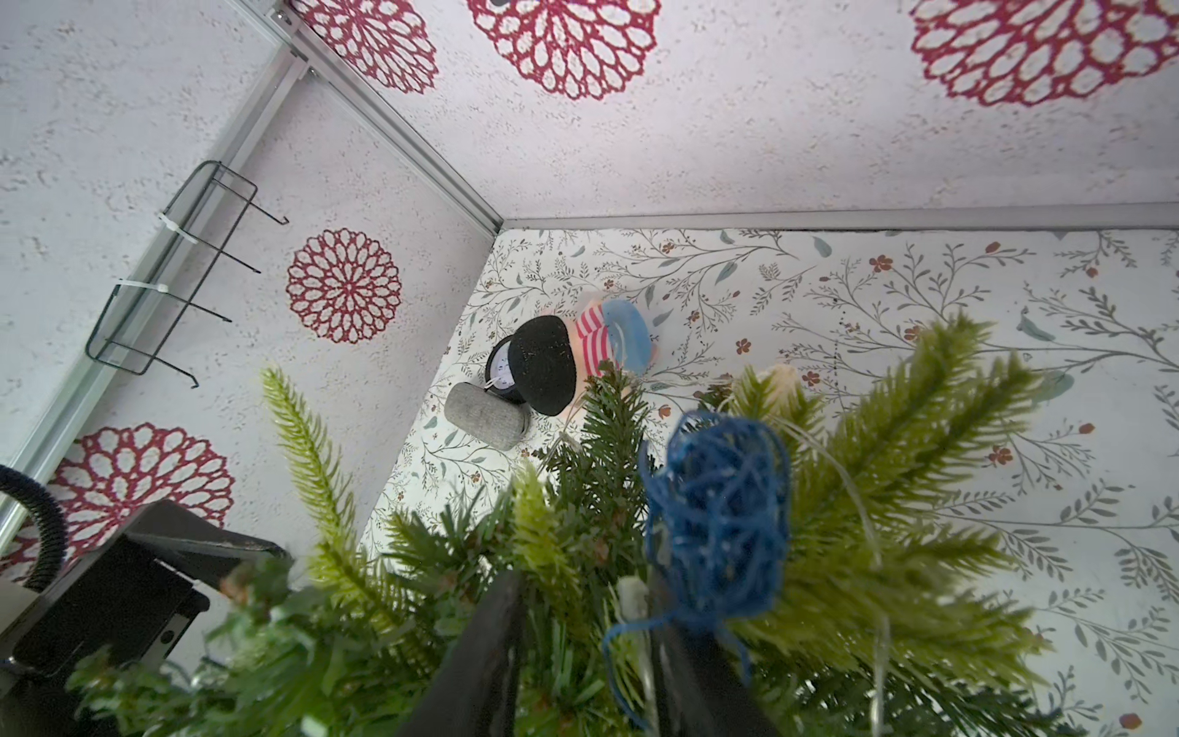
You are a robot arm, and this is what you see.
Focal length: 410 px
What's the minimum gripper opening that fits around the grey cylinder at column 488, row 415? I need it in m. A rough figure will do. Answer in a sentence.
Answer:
The breadth of the grey cylinder at column 488, row 415 is about 0.06 m.
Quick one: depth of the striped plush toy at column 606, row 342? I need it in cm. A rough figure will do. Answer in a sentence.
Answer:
In this image, the depth of the striped plush toy at column 606, row 342 is roughly 47 cm.
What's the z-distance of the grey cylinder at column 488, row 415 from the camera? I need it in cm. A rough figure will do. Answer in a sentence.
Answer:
The camera is separated from the grey cylinder at column 488, row 415 by 57 cm.
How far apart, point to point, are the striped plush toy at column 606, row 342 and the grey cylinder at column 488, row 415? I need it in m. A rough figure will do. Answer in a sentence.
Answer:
The estimated distance from the grey cylinder at column 488, row 415 to the striped plush toy at column 606, row 342 is 0.21 m.
